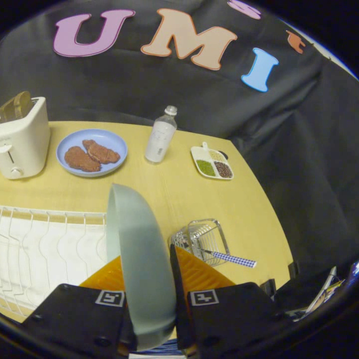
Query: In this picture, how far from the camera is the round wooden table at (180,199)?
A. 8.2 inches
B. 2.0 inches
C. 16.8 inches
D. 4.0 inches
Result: C
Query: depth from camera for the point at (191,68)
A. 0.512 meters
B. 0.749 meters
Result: A
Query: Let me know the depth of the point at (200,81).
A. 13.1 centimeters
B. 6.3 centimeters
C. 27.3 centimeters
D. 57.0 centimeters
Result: D
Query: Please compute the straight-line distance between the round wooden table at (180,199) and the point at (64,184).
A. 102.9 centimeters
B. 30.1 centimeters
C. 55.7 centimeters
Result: B
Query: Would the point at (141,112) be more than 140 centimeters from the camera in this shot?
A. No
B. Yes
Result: A
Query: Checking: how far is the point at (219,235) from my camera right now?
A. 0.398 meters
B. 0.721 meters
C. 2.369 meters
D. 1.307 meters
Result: A
